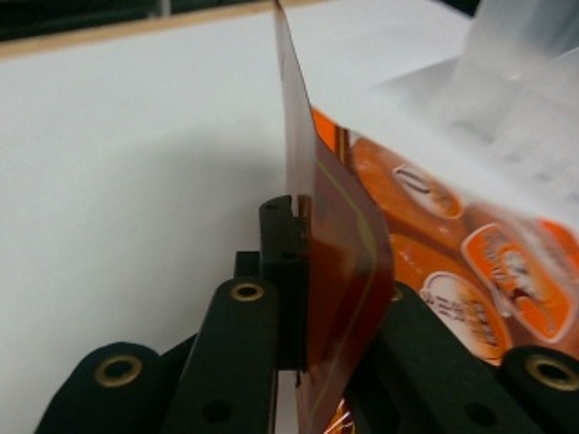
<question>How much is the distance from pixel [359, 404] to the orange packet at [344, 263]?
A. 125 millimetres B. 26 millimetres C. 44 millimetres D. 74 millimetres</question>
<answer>B</answer>
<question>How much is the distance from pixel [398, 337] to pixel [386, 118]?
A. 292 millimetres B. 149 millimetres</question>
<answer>A</answer>
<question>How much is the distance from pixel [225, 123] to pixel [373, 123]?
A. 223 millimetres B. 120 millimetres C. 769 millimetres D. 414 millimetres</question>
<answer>B</answer>
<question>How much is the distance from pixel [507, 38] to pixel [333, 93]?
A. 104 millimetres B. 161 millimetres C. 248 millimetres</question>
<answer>B</answer>
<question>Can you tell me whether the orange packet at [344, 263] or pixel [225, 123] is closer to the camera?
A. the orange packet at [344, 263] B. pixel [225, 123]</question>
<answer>A</answer>
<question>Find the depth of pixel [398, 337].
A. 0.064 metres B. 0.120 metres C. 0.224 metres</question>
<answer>A</answer>
